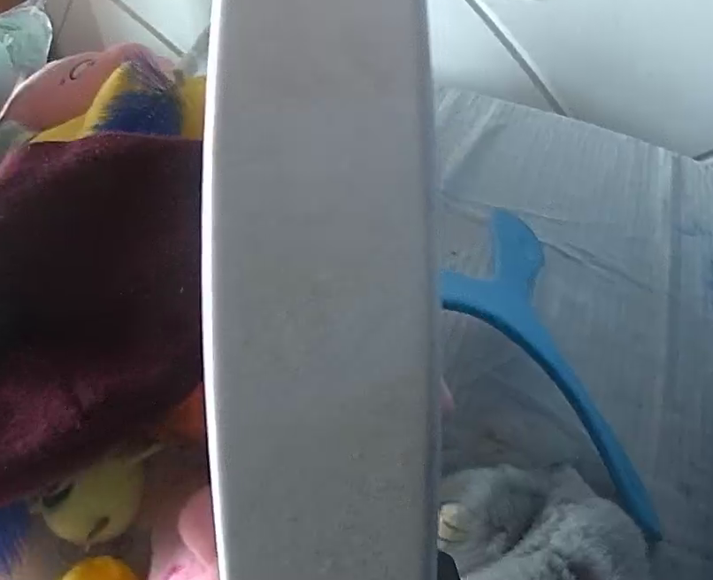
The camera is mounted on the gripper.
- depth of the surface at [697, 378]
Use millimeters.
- 328 mm
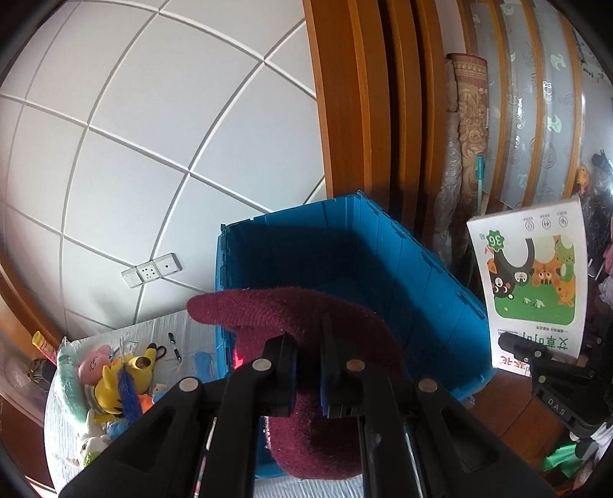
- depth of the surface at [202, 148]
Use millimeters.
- 588 mm
